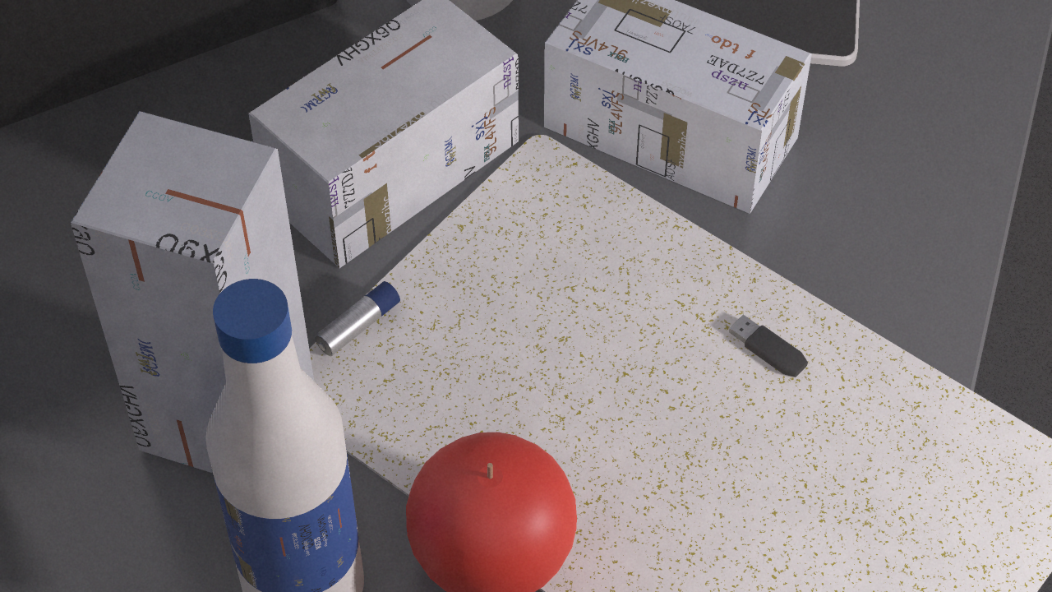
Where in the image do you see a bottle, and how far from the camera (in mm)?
[279,455], 837 mm

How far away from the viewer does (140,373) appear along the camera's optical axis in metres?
0.95

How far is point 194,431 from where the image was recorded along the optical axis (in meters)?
0.98

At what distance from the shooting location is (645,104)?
1.09 metres

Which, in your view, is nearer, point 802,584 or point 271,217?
point 271,217

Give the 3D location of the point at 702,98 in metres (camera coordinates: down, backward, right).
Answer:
(-0.107, -1.068, 0.095)

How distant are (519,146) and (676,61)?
4.46 inches

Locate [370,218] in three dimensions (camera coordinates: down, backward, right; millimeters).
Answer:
(-43, -1081, -85)

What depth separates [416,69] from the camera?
1.08 meters

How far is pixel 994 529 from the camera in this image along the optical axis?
99.1 cm

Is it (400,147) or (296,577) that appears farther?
(400,147)

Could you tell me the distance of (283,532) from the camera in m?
0.88

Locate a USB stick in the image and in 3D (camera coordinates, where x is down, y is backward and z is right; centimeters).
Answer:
(769,346), at (2.7, -104.9, 12.9)

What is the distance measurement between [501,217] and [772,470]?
0.22 meters

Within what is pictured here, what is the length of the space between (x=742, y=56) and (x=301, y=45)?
276 mm

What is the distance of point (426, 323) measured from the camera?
3.499 ft

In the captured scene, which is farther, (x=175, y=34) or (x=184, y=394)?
(x=175, y=34)

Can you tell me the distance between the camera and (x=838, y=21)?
3.906 ft

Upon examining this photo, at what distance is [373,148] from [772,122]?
0.22 meters
